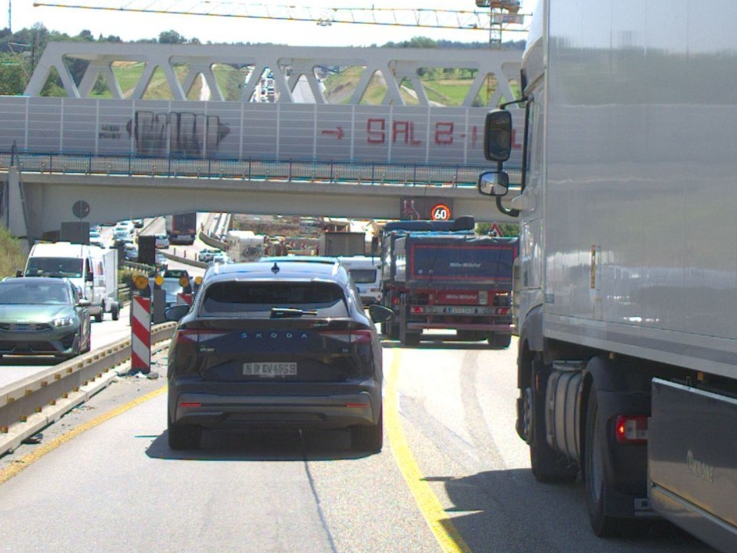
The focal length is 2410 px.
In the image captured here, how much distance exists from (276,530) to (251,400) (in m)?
4.87

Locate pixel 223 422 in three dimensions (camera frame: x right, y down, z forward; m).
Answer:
(-1.15, 1.15, 19.02)

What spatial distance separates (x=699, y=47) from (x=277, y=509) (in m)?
5.61

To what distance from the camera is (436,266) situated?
52016mm

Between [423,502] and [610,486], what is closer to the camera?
[610,486]

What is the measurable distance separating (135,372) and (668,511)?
21.9 meters

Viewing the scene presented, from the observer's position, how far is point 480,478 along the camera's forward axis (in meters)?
18.2

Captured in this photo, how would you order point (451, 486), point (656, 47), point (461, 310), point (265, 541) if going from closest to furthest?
point (656, 47)
point (265, 541)
point (451, 486)
point (461, 310)

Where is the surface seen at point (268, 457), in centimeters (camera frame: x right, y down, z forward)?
(-83, 149, 1989)

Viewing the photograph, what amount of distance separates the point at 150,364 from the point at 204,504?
61.6 ft

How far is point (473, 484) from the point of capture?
17.7 meters

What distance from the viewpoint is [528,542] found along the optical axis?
13.8m

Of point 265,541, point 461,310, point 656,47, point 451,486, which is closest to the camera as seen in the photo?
point 656,47

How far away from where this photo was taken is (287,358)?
19067 mm

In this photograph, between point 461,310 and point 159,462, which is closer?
point 159,462

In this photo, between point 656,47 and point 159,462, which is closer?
point 656,47

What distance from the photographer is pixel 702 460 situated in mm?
10889

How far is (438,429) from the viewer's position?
23938 millimetres

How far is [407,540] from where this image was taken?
13.7 m

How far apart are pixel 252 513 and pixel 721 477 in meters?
5.34

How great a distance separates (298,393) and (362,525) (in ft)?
14.9

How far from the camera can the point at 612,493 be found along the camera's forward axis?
13.9 m

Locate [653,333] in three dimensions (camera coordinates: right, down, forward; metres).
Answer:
(1.42, 0.28, 12.08)
